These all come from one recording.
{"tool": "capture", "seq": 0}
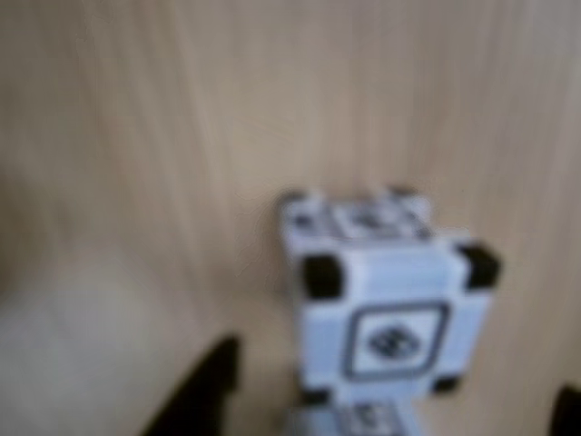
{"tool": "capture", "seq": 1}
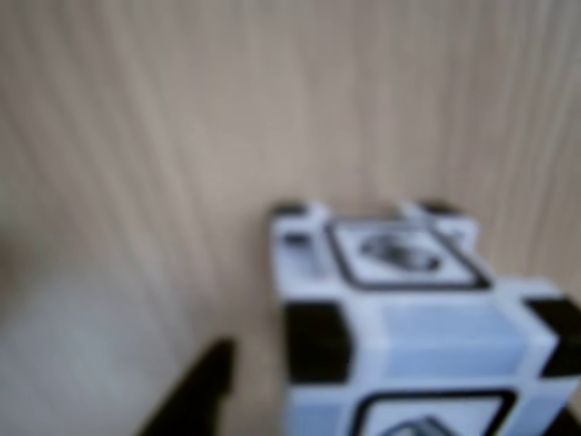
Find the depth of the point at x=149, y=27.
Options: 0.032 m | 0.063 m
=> 0.063 m
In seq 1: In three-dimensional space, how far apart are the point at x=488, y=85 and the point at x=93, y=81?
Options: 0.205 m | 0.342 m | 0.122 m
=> 0.122 m
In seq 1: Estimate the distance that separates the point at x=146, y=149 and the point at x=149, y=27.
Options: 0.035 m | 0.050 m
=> 0.035 m
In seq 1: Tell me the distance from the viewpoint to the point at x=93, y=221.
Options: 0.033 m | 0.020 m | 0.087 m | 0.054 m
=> 0.087 m
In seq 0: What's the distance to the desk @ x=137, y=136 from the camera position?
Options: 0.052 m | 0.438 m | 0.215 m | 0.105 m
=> 0.105 m
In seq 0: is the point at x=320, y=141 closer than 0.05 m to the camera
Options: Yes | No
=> No
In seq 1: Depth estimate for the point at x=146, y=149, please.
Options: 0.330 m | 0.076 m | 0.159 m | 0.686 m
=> 0.076 m
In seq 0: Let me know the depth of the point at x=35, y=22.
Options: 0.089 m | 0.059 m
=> 0.089 m
